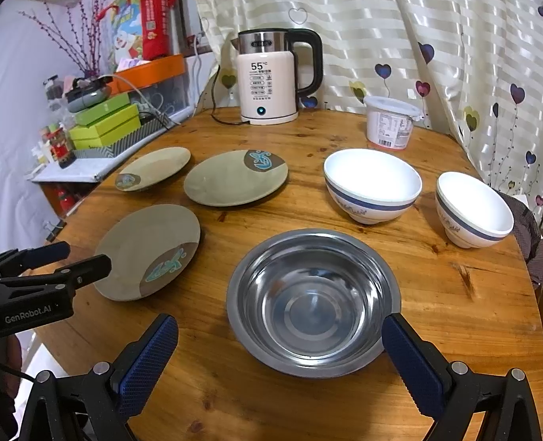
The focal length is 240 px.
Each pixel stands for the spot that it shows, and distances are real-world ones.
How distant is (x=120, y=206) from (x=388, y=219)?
39.3 centimetres

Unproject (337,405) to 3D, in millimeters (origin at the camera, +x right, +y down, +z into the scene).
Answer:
(48, 132, 134)

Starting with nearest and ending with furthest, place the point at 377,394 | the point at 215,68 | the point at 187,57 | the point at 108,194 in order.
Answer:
1. the point at 377,394
2. the point at 108,194
3. the point at 215,68
4. the point at 187,57

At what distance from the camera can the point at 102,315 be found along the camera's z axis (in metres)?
0.20

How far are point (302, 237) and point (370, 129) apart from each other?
34.5 centimetres

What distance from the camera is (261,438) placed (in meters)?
0.12

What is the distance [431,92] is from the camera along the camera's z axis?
517mm

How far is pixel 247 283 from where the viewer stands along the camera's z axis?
0.19 meters

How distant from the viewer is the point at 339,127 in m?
0.52

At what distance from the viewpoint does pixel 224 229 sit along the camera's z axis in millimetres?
287

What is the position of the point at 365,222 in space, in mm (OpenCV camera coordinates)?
(106, 1, 262)

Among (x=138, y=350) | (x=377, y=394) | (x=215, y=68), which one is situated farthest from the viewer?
(x=215, y=68)

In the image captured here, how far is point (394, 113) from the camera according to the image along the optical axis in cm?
37.5

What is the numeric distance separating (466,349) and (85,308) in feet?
1.31

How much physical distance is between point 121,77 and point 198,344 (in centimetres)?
75.6

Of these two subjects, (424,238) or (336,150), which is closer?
(424,238)

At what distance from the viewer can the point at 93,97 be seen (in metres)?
0.49

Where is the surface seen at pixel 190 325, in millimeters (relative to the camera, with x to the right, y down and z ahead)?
(-73, 92, 196)

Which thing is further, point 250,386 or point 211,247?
point 211,247

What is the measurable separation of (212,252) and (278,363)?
0.507 feet

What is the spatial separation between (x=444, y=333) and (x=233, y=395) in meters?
0.19

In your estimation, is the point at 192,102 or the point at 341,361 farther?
the point at 192,102

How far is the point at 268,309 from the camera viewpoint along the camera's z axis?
190mm
